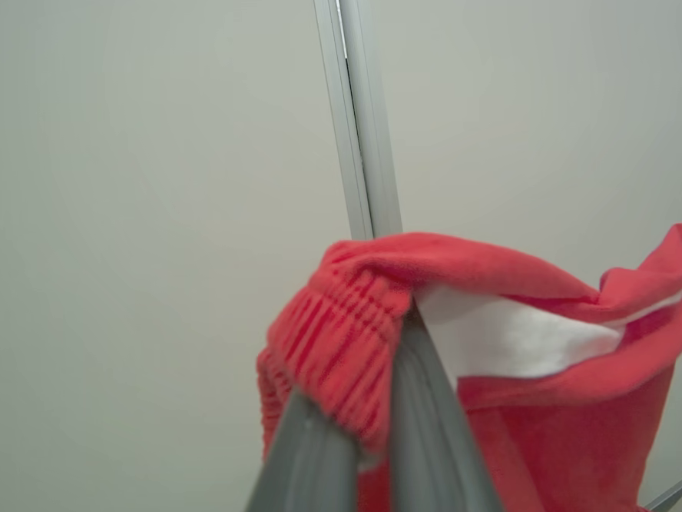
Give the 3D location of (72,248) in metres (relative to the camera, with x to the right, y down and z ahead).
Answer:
(-0.255, -0.008, 0.379)

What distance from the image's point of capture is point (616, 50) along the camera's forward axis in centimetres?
55.5

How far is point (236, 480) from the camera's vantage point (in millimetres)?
439

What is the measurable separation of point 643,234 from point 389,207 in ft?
1.608

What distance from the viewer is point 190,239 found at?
0.407 meters

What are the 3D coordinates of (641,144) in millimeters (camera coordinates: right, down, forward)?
(520, -192, 587)

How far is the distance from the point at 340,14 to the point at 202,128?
21.4 centimetres

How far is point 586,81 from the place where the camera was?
0.541 meters

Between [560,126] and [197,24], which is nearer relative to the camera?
[197,24]

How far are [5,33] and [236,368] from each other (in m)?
0.387

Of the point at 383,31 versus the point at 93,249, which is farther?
the point at 383,31

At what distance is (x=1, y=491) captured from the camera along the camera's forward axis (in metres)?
0.377

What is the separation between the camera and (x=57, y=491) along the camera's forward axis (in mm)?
391

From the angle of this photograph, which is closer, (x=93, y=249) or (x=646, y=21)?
(x=93, y=249)

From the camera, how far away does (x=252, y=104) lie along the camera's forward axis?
0.414 m

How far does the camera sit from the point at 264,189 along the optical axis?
0.424 metres

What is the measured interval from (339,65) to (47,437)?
492mm

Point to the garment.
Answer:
(565, 450)
